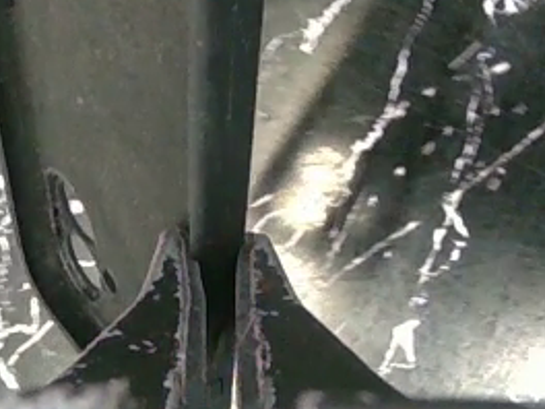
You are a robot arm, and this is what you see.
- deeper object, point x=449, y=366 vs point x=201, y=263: point x=449, y=366
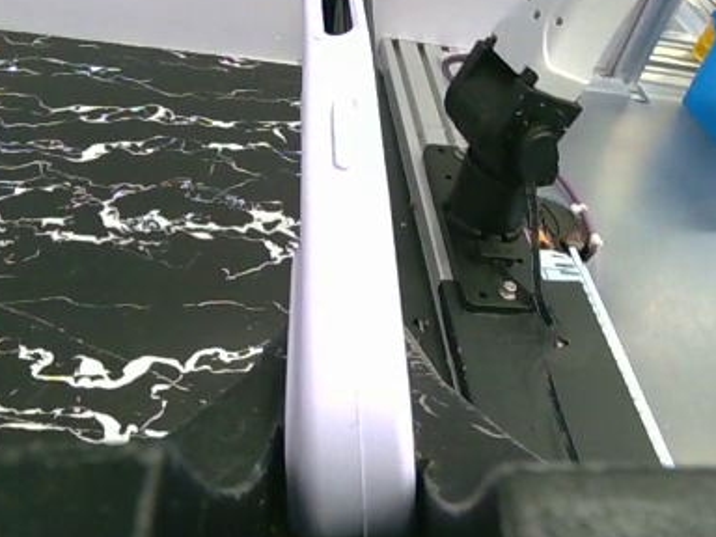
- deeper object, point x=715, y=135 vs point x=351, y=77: point x=715, y=135
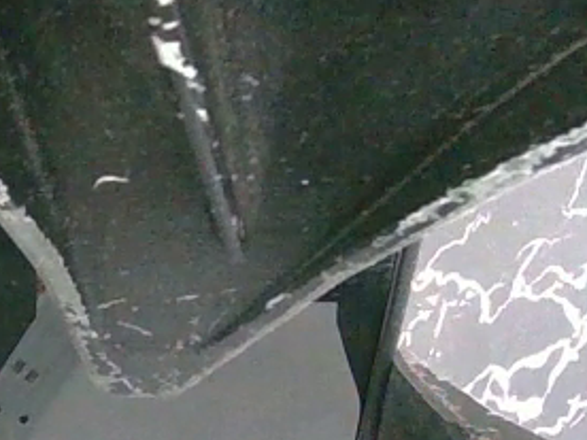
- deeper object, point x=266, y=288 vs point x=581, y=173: point x=581, y=173
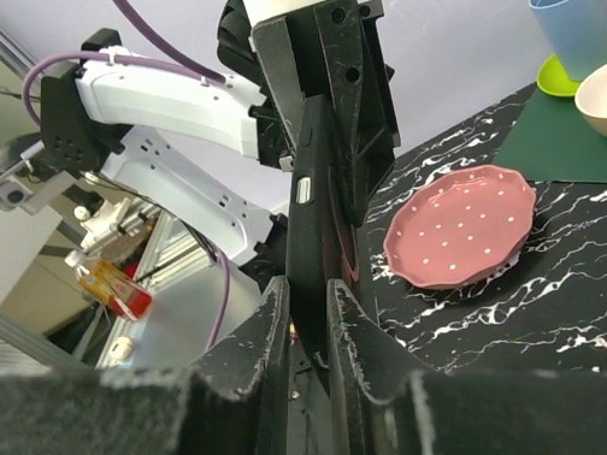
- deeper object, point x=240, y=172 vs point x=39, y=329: point x=39, y=329
